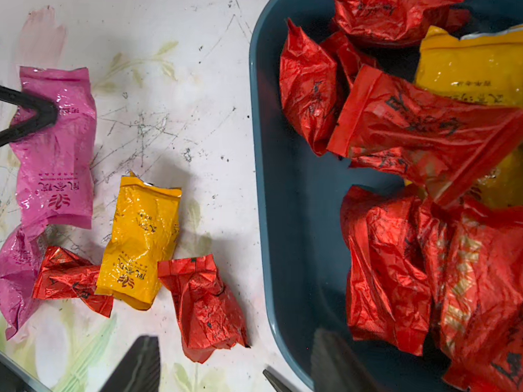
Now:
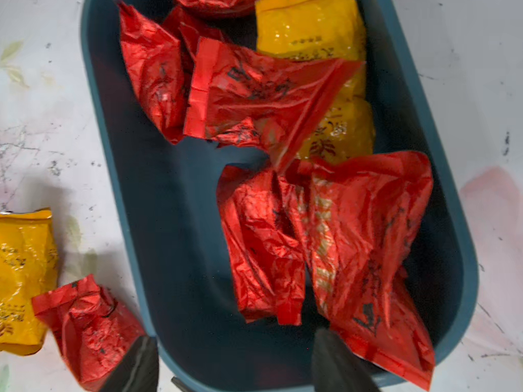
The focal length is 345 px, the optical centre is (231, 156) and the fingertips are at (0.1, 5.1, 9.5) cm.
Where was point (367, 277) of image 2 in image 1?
[516, 327]
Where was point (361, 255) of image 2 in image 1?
[508, 304]
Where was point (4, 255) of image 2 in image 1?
[140, 219]
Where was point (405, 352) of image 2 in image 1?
out of view
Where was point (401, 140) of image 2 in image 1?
out of view
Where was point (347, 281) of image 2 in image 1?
[486, 327]
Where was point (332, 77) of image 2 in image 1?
[511, 125]
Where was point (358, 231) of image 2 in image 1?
[509, 280]
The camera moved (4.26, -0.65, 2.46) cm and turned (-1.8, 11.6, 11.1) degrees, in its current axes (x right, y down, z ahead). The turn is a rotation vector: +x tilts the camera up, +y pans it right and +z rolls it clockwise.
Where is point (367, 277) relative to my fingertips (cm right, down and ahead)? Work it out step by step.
Match in image 1: (516, 327)
Lens distortion: small
Without the rotation = (516, 327) rotated by (1.8, -11.6, -11.1) degrees = (433, 249)
Shift in x = 433 - 367 = 66 px
Pixels from centre = 433 - 231 = 202 px
Depth = (focal length × move right - pixels from centre × move ahead) / shift = (345 × 4.26 - 202 × 2.46) / 66 = (1469.7 - 496.92) / 66 = 972.78 / 66 = 14.7 cm
Right of the camera ≈ 5.8 cm
Down from the camera ≈ 4.8 cm
From the fingertips = (right, down, depth) - fingertips = (5.8, 4.8, 14.7) - (0.1, 5.1, 9.5) = (5.7, -0.3, 5.2) cm
Would the fingertips close on that exact spot? no
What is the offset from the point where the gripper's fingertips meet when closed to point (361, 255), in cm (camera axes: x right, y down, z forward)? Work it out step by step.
Match in image 1: (508, 304)
Lens distortion: small
Without the rotation = (508, 304) rotated by (1.8, -11.6, -11.1) degrees = (424, 231)
Shift in x = 424 - 361 = 63 px
Pixels from centre = 424 - 231 = 193 px
Depth = (focal length × move right - pixels from centre × move ahead) / shift = (345 × 4.26 - 193 × 2.46) / 63 = (1469.7 - 474.78) / 63 = 994.92 / 63 = 15.8 cm
Right of the camera ≈ 6.0 cm
Down from the camera ≈ 4.2 cm
From the fingertips = (right, down, depth) - fingertips = (6.0, 4.2, 15.8) - (0.1, 5.1, 9.5) = (5.9, -0.9, 6.3) cm
Would the fingertips close on that exact spot? no
